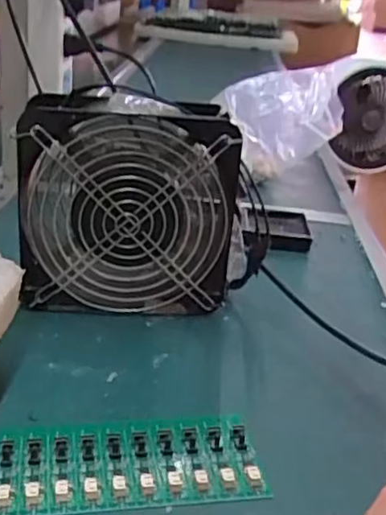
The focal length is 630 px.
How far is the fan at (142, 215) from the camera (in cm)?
46.4
